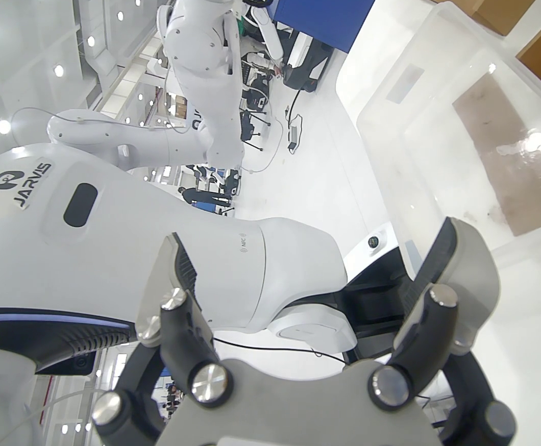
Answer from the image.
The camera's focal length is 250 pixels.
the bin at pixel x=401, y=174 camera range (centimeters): 39.3
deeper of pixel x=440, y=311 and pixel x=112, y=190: pixel x=112, y=190
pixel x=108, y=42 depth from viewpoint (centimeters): 448.4
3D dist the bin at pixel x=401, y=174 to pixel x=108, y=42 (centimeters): 610.7
